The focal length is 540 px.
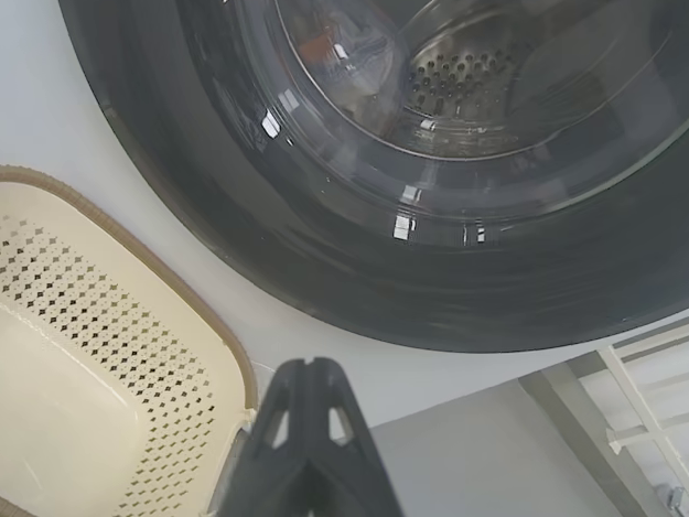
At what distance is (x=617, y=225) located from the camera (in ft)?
1.163

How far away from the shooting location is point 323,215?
38.7cm

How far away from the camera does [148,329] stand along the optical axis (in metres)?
0.499

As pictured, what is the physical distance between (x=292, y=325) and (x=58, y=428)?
233mm

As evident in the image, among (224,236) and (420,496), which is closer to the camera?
(224,236)

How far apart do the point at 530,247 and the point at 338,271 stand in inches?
5.26

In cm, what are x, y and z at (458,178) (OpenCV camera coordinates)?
(8.1, -5.8, 39.5)

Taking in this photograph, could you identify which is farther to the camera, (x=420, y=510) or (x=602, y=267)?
(x=420, y=510)

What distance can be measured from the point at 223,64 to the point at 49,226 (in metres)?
0.218

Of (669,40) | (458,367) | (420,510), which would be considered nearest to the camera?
(669,40)

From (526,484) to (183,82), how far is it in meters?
1.194

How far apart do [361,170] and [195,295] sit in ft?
0.646

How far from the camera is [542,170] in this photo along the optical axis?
0.374 meters

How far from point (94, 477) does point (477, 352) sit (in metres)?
0.359

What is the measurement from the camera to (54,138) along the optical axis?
1.358 ft

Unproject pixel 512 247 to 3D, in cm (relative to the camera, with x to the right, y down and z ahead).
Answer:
(11.5, -0.7, 37.9)

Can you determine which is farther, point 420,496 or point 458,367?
point 420,496

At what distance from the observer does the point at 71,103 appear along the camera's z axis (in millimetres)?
393

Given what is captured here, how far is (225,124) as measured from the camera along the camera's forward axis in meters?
0.356

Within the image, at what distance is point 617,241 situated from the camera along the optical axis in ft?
1.172

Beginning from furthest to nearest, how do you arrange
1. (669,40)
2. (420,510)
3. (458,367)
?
1. (420,510)
2. (458,367)
3. (669,40)

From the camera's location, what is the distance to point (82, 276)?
18.53 inches

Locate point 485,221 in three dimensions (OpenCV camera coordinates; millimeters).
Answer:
(98, -26, 385)
